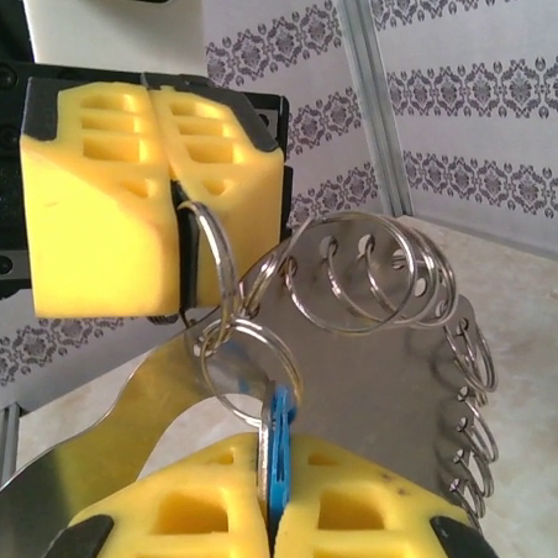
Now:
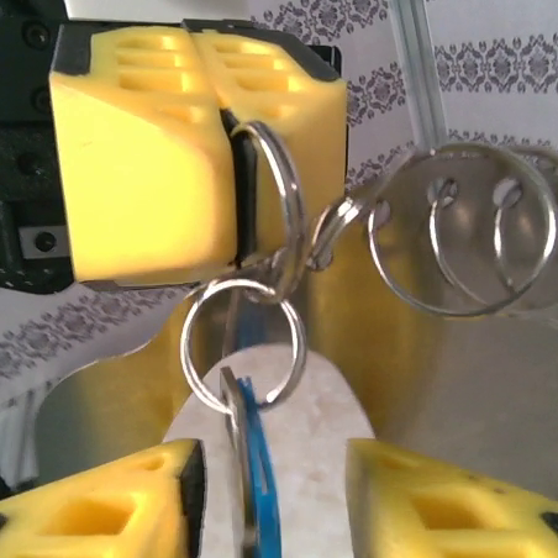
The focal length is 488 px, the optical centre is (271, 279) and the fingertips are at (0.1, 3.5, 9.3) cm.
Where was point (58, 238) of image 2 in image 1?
[15, 262]
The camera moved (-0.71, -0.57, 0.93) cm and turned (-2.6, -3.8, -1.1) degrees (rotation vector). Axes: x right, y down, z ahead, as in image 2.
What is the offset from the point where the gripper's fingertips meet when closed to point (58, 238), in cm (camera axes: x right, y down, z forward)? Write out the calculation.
In image 1: (15, 262)
Lens distortion: small
Corrected for the turn = (15, 262) rotated by (2.6, 3.8, 1.1) degrees = (55, 236)
Disparity in x = 55 - 58 = -3 px, too small to triangulate
Estimated depth ~ 14.2 cm
Right of the camera = (x - centre x) * depth / focal length = (58 - 271) * 14.2 / 488 = -6.2 cm
Down from the camera = (y - centre y) * depth / focal length = (238 - 279) * 14.2 / 488 = -1.2 cm
Offset = (right, down, depth) - fingertips = (-6.2, -1.2, 14.2) - (0.1, 3.5, 9.3) = (-6.3, -4.7, 4.9) cm
Would closing now pinch that exact spot? no
